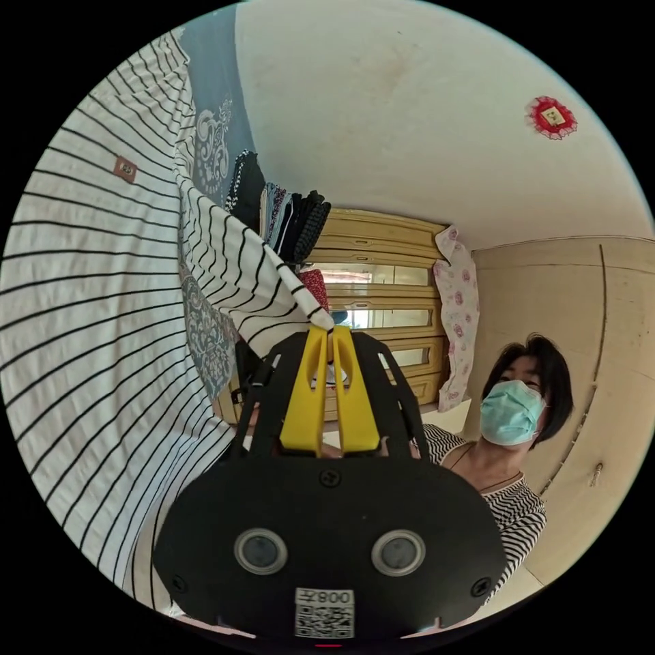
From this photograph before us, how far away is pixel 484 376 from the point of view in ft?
7.343

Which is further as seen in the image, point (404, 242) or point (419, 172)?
point (404, 242)

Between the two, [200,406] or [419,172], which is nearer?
[200,406]

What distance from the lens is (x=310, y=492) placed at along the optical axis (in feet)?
0.141

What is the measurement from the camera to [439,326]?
1.752m

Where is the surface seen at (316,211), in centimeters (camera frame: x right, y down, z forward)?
(-7.2, -63.8, 87.9)

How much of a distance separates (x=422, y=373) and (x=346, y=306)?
108.7cm

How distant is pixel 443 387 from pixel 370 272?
4.567 ft

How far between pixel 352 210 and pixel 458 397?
224.6cm

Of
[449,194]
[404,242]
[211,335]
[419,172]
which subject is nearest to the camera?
[211,335]

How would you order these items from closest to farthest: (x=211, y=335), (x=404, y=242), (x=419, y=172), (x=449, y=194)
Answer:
(x=211, y=335) < (x=419, y=172) < (x=449, y=194) < (x=404, y=242)

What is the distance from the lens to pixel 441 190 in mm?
979

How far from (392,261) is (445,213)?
0.698 m

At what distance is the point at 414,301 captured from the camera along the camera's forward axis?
1652 millimetres

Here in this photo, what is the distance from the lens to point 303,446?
0.061 m

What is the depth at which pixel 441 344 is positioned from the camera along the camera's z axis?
180.0 centimetres

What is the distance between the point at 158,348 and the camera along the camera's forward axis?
0.747 feet

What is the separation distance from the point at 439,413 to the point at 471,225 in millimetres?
2092

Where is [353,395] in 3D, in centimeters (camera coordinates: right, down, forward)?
(1.0, 2.6, 7.8)

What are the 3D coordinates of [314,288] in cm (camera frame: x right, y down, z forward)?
(-9.0, -25.7, 107.4)

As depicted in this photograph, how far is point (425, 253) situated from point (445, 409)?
5.600ft

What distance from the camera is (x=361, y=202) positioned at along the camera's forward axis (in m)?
1.296

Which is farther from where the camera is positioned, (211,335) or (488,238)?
(488,238)
